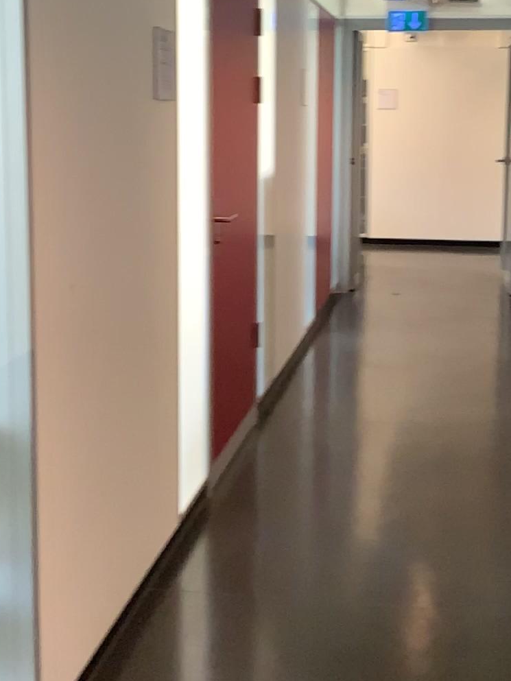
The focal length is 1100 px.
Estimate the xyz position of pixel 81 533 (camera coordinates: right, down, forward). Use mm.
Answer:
(-425, 471, 2777)

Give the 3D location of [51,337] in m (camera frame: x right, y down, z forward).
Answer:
(-0.46, -0.01, 2.51)

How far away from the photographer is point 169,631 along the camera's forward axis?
3155 millimetres

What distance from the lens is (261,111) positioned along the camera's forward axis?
16.1 ft

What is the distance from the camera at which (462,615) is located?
3238mm

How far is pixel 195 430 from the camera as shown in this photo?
4.02m

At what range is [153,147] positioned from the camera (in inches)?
130

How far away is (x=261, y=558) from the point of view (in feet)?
12.0

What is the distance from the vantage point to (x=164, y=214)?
347 cm

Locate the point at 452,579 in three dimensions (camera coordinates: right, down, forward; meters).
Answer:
(0.62, 0.75, 3.48)

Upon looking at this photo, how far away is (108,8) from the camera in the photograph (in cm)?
276

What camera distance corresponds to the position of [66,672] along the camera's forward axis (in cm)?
271
